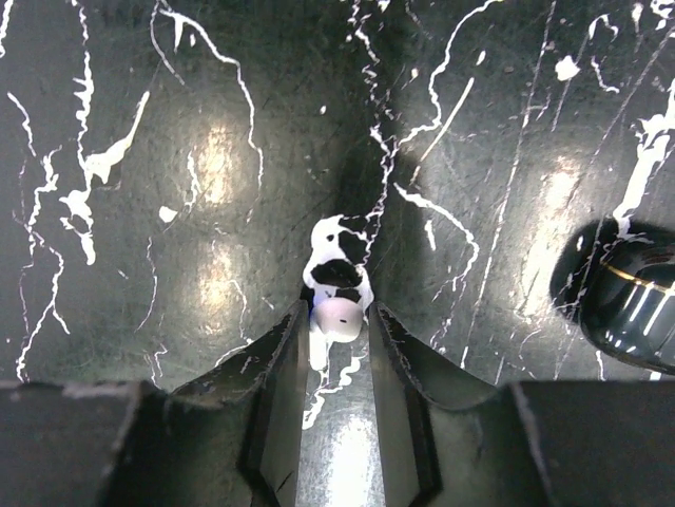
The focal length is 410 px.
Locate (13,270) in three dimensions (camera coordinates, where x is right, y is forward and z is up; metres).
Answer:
(-0.120, 0.149, -0.005)

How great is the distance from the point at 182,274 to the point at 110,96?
0.062 meters

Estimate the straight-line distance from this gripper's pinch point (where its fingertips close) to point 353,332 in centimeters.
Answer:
1.0

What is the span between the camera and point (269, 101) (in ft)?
0.424

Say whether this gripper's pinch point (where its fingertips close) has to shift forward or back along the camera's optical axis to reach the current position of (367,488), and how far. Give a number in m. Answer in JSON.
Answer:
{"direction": "forward", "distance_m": 0.031}

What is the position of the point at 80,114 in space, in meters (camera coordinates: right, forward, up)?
(-0.084, 0.131, 0.046)

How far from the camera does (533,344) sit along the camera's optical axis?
0.155 meters

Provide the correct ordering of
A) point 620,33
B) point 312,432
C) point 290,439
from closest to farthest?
point 290,439
point 620,33
point 312,432

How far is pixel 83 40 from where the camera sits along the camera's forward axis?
0.408 feet

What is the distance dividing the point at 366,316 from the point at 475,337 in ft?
0.137

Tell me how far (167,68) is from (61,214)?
64 millimetres

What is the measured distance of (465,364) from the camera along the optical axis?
15.9cm

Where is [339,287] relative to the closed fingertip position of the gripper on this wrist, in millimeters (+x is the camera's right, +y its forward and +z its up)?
(1, 0, 9)

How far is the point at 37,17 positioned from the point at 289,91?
0.255 feet

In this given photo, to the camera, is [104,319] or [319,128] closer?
[319,128]

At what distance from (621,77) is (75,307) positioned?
0.202 m

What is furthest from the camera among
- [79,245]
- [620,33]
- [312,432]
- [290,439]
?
[312,432]

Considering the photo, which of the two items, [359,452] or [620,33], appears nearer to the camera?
[620,33]

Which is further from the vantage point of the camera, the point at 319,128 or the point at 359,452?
the point at 359,452

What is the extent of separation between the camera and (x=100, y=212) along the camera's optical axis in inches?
5.59

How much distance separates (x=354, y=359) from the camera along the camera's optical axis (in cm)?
15.9

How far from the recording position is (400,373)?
0.083 meters

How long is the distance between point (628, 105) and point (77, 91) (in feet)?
0.568

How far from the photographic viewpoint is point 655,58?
0.405 feet

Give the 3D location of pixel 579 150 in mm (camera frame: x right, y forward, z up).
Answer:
(77, 132, 35)

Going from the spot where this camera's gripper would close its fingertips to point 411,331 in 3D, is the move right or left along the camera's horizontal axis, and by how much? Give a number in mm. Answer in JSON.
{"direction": "right", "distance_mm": 28}

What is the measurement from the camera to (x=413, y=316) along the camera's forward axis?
0.500 feet
